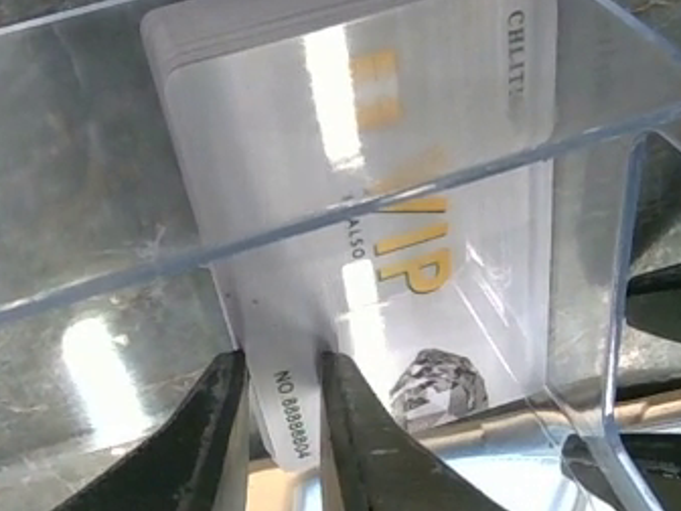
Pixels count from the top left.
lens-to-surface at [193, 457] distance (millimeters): 97
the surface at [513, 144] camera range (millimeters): 145
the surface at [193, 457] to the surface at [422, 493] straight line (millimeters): 26
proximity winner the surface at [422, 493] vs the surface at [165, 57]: surface at [422, 493]
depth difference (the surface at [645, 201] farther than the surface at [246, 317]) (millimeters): 35
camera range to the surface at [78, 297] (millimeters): 153
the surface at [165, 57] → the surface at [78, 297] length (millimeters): 49
